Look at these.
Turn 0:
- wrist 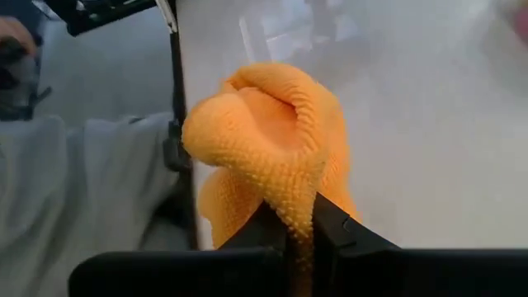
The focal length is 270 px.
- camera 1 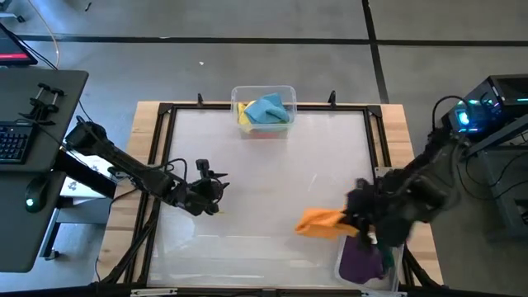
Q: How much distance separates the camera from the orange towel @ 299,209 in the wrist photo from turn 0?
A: 81 mm.
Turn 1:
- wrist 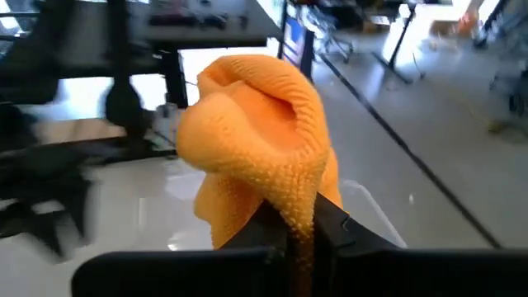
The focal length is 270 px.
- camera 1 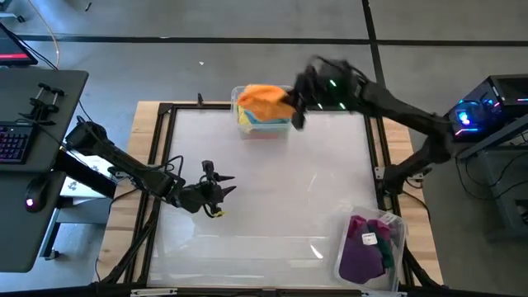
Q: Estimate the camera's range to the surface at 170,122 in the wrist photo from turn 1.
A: 696 mm.
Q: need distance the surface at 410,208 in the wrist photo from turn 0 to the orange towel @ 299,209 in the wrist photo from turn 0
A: 351 mm.
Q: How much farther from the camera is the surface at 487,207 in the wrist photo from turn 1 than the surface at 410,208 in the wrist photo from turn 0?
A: 1458 mm.
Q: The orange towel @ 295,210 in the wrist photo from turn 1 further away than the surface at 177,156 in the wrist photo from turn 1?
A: No.
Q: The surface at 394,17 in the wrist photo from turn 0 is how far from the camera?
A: 484 mm.
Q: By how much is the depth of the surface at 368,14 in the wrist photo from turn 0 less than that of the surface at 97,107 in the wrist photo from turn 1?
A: 256 mm.
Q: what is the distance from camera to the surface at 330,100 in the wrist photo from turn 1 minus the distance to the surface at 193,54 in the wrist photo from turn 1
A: 1800 mm.
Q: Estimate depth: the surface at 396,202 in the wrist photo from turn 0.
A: 377 mm.
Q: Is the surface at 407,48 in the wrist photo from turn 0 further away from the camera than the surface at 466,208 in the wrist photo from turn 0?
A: Yes.
